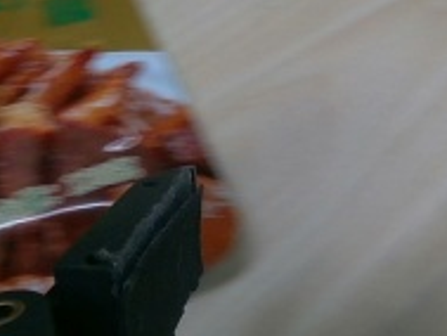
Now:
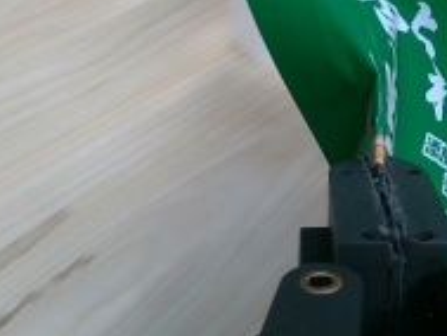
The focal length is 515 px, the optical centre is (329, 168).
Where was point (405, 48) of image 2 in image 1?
out of view
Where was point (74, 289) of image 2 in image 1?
hidden
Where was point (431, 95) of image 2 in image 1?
out of view
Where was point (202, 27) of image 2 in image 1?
out of view
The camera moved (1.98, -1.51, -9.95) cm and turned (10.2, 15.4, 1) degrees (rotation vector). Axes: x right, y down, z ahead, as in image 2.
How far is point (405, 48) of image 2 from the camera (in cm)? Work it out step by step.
Match in image 1: out of view, so can't triangulate
Estimated depth ≈ 15.9 cm
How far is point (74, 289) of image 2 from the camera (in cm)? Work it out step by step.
Match in image 1: hidden, so can't triangulate
Estimated depth ≈ 21.9 cm
